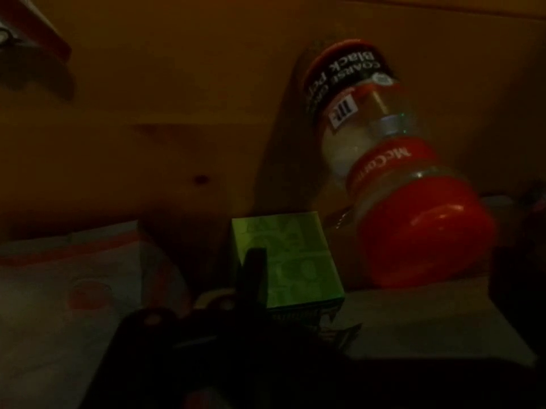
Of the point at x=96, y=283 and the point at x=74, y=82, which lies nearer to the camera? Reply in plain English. Between the point at x=96, y=283 and the point at x=74, y=82, the one more in the foreground is the point at x=74, y=82.
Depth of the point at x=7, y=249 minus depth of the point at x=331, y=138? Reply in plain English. In this image, the point at x=7, y=249 is behind the point at x=331, y=138 by roughly 10.2 cm.
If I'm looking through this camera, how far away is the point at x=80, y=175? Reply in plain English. Along the camera's viewing axis, the point at x=80, y=175 is 28.0 cm out.
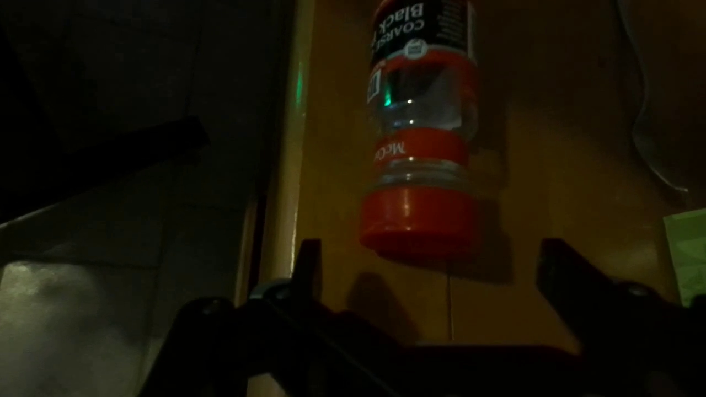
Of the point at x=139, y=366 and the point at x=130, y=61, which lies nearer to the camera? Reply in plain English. Between the point at x=139, y=366 and the point at x=130, y=61, the one more in the foreground is the point at x=139, y=366.
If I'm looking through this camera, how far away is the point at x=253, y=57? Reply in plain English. Along the camera's viewing axis, the point at x=253, y=57 is 110.9 cm out.
